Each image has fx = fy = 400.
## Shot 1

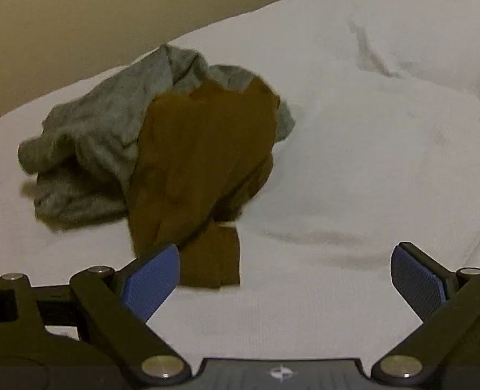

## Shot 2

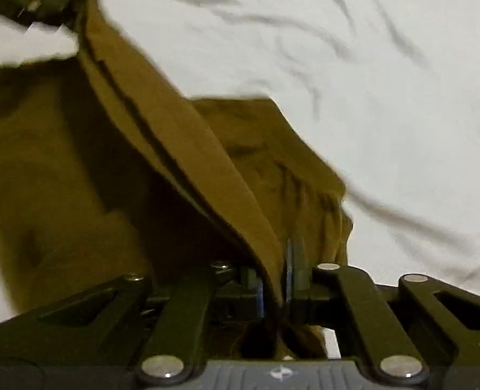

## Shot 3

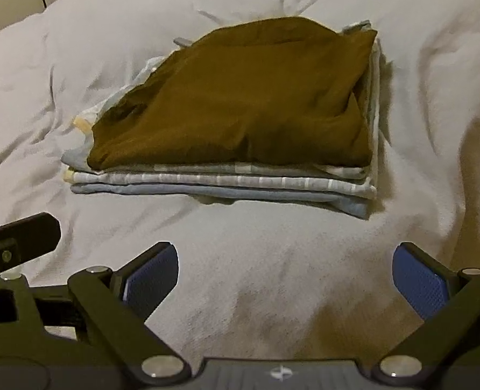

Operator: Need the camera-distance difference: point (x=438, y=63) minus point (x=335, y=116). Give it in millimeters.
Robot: 48
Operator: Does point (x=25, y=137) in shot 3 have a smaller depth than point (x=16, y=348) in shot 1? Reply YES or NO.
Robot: NO.
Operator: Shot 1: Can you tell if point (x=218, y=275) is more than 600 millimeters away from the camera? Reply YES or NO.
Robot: NO.
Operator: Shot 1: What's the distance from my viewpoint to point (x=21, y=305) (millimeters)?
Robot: 72
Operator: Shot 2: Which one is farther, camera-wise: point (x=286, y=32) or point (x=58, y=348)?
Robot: point (x=286, y=32)
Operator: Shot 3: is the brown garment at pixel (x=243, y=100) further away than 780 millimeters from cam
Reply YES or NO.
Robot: NO.
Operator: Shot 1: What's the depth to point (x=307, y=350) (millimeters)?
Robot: 272
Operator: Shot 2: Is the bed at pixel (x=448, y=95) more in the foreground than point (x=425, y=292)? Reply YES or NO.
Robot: NO.
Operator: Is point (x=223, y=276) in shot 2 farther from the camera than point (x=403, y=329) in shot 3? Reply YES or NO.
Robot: NO.
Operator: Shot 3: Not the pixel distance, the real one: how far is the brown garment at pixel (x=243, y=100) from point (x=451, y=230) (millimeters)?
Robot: 202
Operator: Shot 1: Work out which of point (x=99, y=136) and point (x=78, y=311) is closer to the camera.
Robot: point (x=78, y=311)
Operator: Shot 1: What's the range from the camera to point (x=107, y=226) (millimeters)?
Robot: 361
